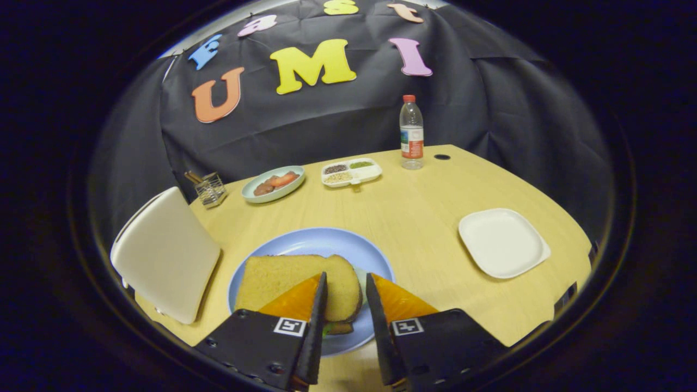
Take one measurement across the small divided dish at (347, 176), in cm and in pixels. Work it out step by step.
Actual size ~ 16.7 cm
Edges: (321, 177), (380, 167)
Apparent size = sqrt((380 - 321)**2 + (177 - 167)**2) = 60 px
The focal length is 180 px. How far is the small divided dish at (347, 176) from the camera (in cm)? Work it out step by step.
Depth = focal length * actual size / apparent size = 180 * 16.7 / 60 = 50.1 cm
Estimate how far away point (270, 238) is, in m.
0.281
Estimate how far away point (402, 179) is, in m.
0.432
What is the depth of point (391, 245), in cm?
23.4
